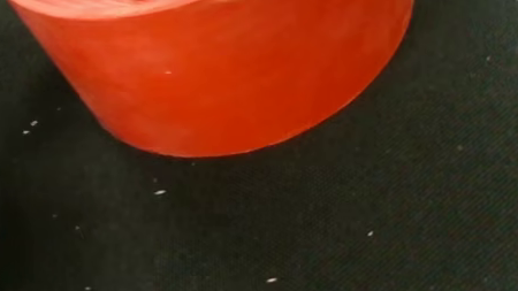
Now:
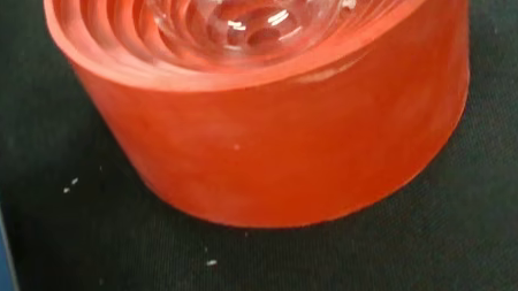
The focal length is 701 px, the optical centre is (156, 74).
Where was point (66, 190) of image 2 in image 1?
[25, 132]
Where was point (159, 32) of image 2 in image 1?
out of view
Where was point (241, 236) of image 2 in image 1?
[188, 164]
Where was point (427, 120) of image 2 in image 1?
[361, 40]
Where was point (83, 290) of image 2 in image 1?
[39, 223]
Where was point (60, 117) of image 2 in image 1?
[22, 63]
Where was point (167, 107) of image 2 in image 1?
[96, 35]
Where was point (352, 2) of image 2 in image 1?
out of view
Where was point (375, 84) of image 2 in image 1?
[298, 2]
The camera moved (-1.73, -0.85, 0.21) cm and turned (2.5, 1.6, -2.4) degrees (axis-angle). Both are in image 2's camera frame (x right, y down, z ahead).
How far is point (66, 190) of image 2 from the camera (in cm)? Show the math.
Same point in image 1: (25, 132)
Lens distortion: small
Without the rotation = (25, 132) rotated by (-2.5, -1.6, 2.4) degrees = (1, 157)
Parallax in x = 1 - 66 = -65 px
Pixels from centre = 1 - 156 = -155 px
Depth = (focal length * move right - pixels from centre * move ahead) / parallax = (701 * (-1.73) - (-155) * 0.21) / (-65) = (-1212.73 - (-32.55)) / (-65) = -1180.18 / (-65) = 18.2 cm
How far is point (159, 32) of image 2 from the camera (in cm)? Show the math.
Same point in image 1: out of view, so can't triangulate
Depth by eye ~ 16.4 cm
